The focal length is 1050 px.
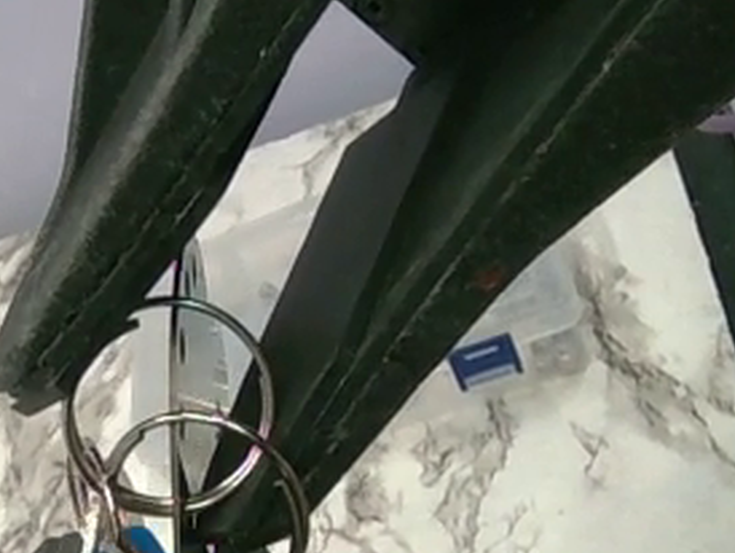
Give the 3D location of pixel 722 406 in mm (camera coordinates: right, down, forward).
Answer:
(134, 51, 423)

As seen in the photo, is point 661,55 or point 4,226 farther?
point 4,226

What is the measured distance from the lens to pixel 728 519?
0.387 m

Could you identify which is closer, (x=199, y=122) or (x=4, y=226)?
(x=199, y=122)

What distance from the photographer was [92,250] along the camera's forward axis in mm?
100

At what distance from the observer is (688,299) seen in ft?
1.537

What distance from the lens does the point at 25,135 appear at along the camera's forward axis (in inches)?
27.90

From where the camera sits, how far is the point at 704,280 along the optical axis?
0.473 metres

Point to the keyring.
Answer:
(191, 430)

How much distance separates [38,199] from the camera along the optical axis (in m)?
0.745

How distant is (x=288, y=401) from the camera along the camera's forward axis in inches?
4.44

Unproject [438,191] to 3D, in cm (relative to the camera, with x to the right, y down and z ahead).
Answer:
(0.7, -0.8, 11.4)

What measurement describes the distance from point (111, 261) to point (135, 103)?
1.8cm

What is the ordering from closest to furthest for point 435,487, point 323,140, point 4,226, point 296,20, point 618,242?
point 296,20
point 435,487
point 618,242
point 323,140
point 4,226

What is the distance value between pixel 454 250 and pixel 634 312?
1.248ft

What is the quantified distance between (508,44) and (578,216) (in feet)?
0.081

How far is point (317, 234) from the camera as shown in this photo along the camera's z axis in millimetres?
135

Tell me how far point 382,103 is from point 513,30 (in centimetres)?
54.6
